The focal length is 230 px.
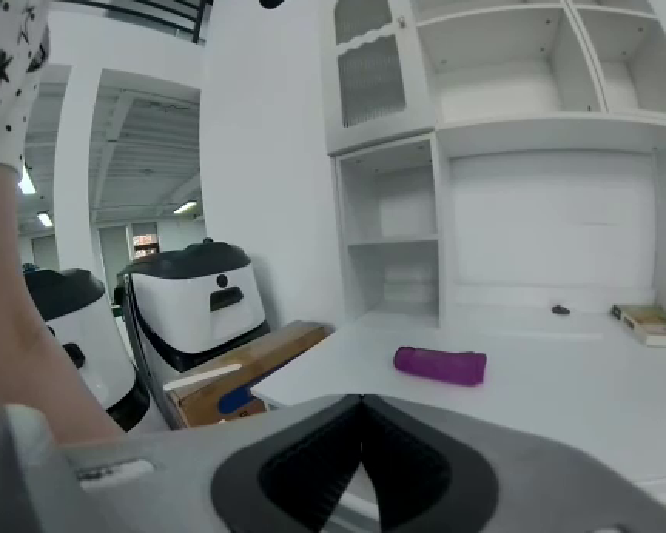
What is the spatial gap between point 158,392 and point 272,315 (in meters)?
0.68

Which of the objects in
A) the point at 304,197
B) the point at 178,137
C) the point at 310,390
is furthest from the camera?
the point at 178,137

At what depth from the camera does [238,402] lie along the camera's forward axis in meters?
0.63

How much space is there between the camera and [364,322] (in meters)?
0.68

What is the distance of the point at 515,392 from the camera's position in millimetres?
278

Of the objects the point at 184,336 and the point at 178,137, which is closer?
the point at 184,336

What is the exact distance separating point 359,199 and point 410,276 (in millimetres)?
324

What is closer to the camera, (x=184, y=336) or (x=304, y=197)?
(x=184, y=336)

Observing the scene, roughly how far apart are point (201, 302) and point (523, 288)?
112.1cm

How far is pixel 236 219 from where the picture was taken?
53.54 inches

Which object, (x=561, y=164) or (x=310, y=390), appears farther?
(x=561, y=164)

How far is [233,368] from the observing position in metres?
0.66

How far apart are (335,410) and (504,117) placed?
602mm

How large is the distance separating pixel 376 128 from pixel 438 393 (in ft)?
1.96

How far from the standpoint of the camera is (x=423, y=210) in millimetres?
740

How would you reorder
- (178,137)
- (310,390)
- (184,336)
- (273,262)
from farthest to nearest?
(178,137)
(273,262)
(184,336)
(310,390)

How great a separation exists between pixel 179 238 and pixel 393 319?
20.571ft

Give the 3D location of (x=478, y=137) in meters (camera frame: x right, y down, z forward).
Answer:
(0.356, -0.332, 0.479)

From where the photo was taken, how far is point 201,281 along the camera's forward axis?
33.57 inches

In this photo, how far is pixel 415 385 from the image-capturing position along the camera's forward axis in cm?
35.9

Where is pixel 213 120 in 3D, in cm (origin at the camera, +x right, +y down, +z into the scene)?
(-84.0, -100.1, 141.3)

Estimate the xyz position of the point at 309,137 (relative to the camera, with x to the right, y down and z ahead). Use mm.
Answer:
(-113, -559, 953)

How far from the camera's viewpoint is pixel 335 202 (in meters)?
0.65
